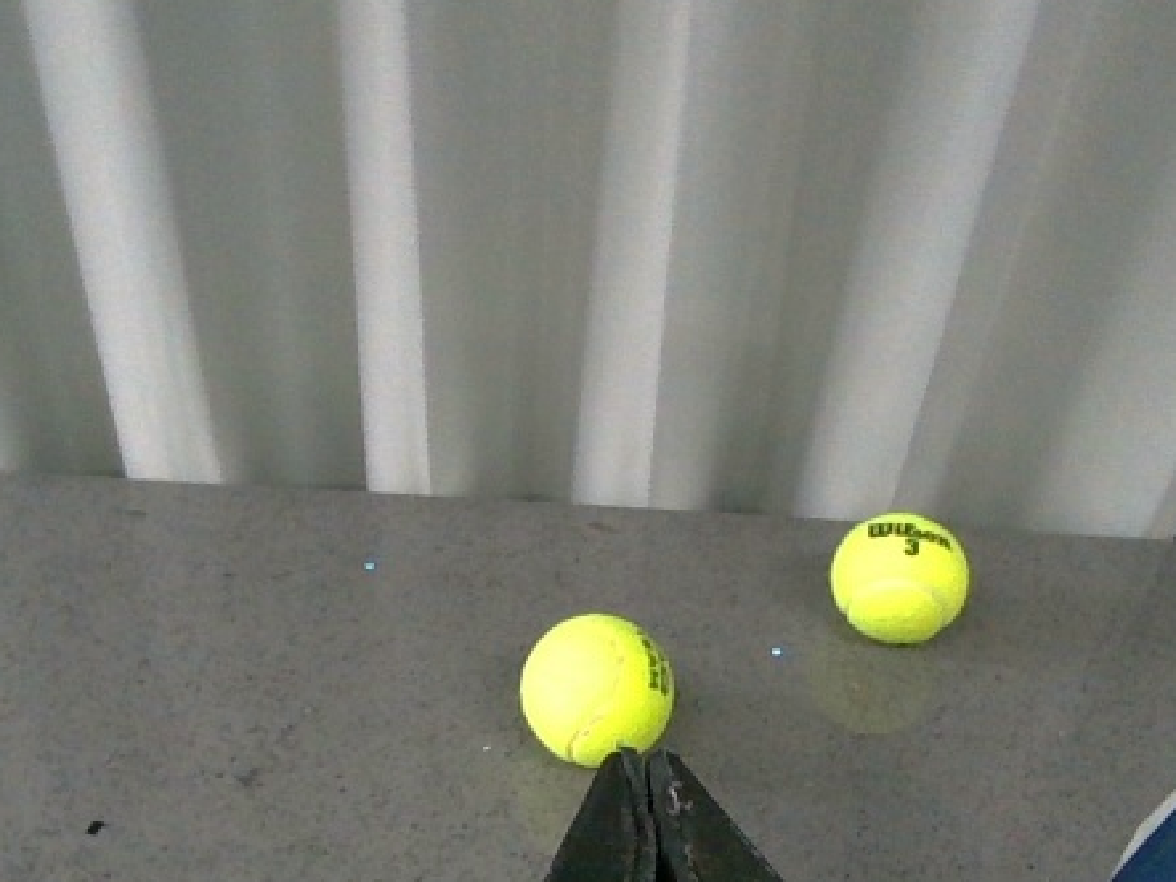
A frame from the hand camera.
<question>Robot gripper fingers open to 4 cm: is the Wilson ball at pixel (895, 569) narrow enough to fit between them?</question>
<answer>no</answer>
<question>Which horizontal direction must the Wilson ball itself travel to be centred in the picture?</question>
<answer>left</answer>
